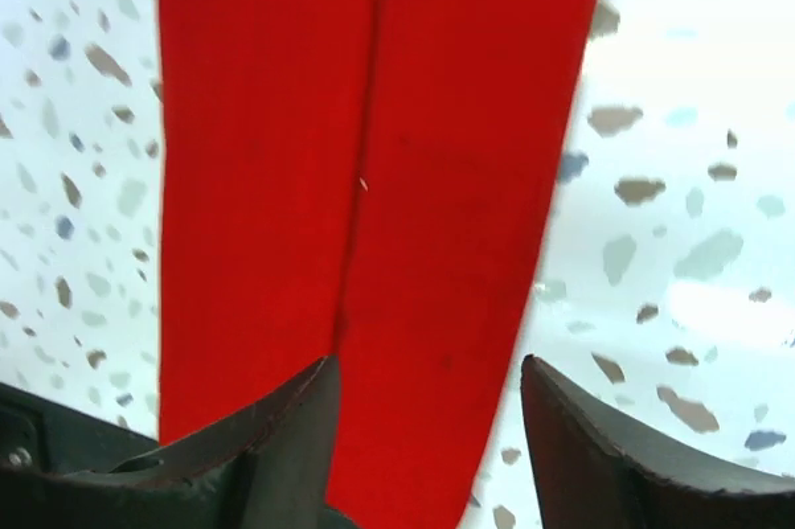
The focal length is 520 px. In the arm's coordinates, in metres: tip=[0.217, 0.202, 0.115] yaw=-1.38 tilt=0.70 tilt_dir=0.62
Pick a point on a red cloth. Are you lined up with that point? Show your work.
Red cloth: pixel (365, 128)
Where the gripper would land if lowered straight down: (503, 292)
Error right in the picture ≈ -0.065 m
Error up in the picture ≈ 0.075 m
Picture right, in the arm's axes = (cos(yaw), sin(yaw)) = (cos(-1.38), sin(-1.38)) = (0.190, -0.982)
Picture up, in the arm's axes = (-sin(yaw), cos(yaw)) = (0.982, 0.190)
Move = error right × picture right + error up × picture up = -0.065 × (0.190, -0.982) + 0.075 × (0.982, 0.190) = (0.061, 0.078) m
Target = tip + move = (0.217, 0.202) + (0.061, 0.078) = (0.278, 0.280) m
Distance to move = √(0.061² + 0.078²) = 0.099 m
Lined up (within 0.02 m)? 0.099 ≥ 0.02, so no
